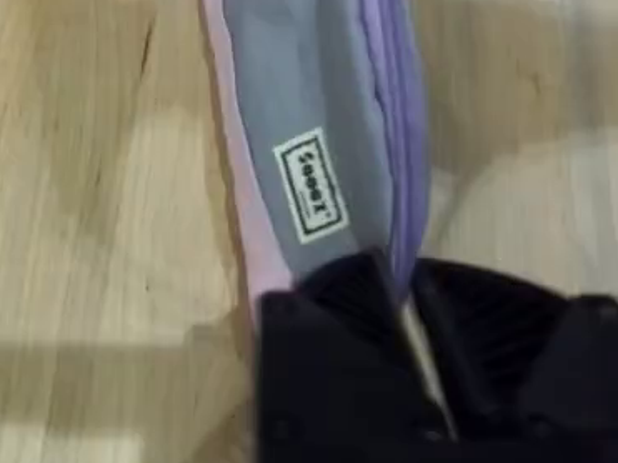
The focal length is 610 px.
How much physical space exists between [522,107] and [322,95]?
0.531ft

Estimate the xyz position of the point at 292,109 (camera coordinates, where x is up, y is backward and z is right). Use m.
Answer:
(0.046, -0.228, -0.007)

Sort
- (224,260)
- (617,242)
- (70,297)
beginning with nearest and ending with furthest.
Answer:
1. (70,297)
2. (224,260)
3. (617,242)

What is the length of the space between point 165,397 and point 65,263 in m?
0.071

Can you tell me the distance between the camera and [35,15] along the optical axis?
0.922ft

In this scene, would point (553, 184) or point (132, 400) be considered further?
point (553, 184)

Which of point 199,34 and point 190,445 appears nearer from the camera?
point 190,445

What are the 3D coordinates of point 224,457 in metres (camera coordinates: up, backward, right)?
(-0.093, -0.248, -0.035)

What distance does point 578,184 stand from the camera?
0.334 metres

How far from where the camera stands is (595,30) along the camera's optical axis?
1.211 feet

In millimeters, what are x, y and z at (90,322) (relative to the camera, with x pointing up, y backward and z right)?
(-38, -249, -92)

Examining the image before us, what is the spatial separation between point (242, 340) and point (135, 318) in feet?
0.154

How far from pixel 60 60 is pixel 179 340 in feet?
0.469

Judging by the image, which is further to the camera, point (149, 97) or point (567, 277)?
point (567, 277)

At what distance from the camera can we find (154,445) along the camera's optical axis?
0.793ft

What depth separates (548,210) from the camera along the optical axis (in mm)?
325

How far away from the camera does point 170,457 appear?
24.2 cm

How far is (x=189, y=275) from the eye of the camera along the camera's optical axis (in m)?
0.265

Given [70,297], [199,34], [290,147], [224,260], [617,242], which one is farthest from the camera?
[617,242]

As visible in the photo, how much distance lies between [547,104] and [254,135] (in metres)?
0.189

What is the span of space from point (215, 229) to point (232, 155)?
3.6cm

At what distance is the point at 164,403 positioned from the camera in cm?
24.7

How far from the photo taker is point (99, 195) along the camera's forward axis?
0.264 metres
